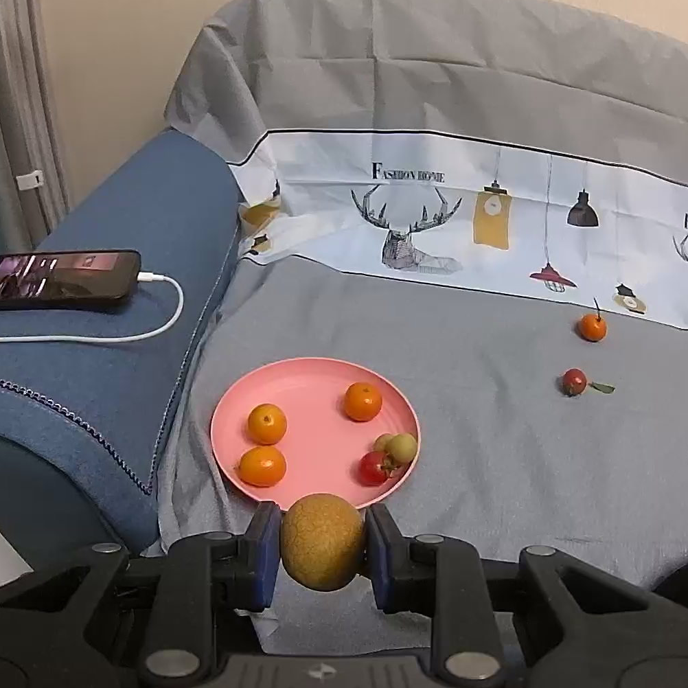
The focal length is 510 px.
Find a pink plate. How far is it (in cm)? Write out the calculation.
Location: (322, 445)
Endpoints: (210, 436), (418, 430)
Size in the image = sqrt((418 - 210)^2 + (436 - 430)^2) = 208 px
Physical size: about 20.3 cm
Distance = focal length * physical size / size in the image = 510 * 20.3 / 208 = 49.8 cm
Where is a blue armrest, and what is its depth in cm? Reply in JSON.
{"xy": [51, 435], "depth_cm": 31.5}
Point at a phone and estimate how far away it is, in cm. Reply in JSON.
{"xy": [93, 280], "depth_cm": 40.3}
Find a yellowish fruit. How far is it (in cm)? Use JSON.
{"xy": [322, 540], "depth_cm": 12.1}
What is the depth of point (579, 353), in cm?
62.5
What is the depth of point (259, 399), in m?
0.530
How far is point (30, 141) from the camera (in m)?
0.790
